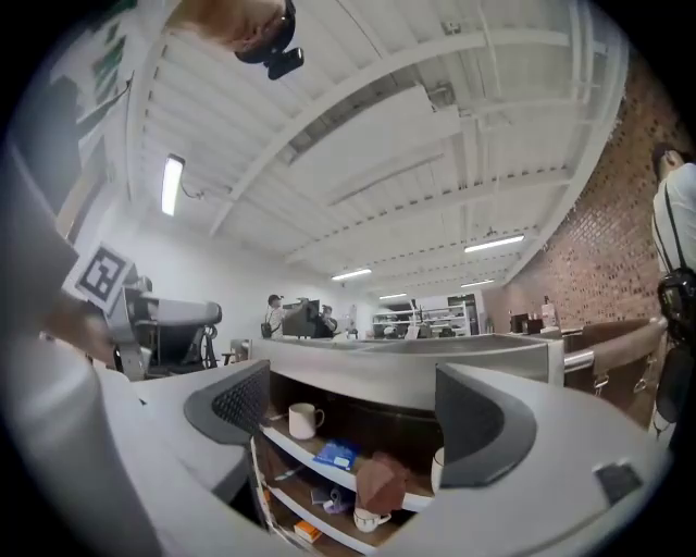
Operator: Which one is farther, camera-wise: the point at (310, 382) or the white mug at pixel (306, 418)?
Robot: The white mug at pixel (306, 418).
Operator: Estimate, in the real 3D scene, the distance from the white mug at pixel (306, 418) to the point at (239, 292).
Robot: 346.7 centimetres.
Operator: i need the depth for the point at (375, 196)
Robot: 223.1 centimetres.
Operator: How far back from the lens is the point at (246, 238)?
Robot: 316.6 centimetres.
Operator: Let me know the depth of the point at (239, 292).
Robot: 307.7 centimetres.
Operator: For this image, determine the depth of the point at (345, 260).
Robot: 432.5 centimetres.
